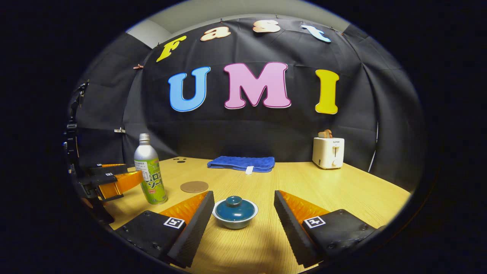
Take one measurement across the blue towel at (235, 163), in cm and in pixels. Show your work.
Real size ≈ 36.0 cm
Edges: (207, 163), (274, 164)
Apparent size = √((274 − 207)² + (164 − 163)²) = 67 px
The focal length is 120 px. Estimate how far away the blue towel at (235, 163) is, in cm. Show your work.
Distance = focal length × real size / apparent size = 120 × 36.0 / 67 = 64.5 cm
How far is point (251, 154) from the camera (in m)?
0.745
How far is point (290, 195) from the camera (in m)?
0.125
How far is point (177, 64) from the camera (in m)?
0.617
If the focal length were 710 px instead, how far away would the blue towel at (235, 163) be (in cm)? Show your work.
Distance = focal length × real size / apparent size = 710 × 36.0 / 67 = 381.5 cm
